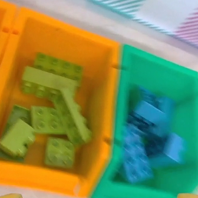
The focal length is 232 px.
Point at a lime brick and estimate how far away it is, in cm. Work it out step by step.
Pixel: (51, 121)
Edges: (31, 120), (60, 120)
Size in pixels = 60 - 31 = 29 px
Actual size ≈ 3.3 cm
Depth = focal length * actual size / size in pixels = 232 * 3.3 / 29 = 26.4 cm
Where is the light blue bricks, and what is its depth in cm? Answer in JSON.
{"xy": [149, 141], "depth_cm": 31.2}
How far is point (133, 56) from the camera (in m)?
0.282
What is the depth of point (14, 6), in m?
0.240
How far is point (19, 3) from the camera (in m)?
0.335
